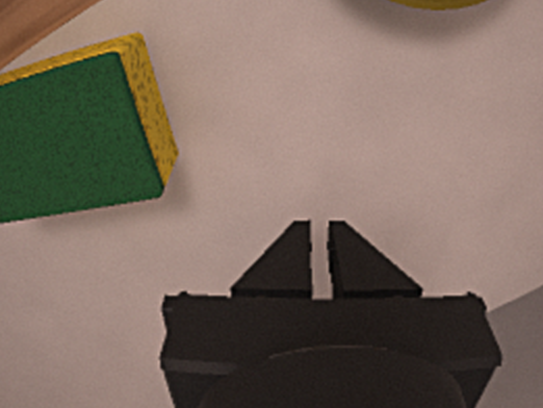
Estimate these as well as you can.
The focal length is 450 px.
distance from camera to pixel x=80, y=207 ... 16.9 cm.
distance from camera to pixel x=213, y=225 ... 21.7 cm.
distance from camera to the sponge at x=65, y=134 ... 15.1 cm.
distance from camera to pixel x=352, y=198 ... 20.7 cm.
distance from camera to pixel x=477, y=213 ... 21.2 cm.
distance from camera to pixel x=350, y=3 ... 15.7 cm.
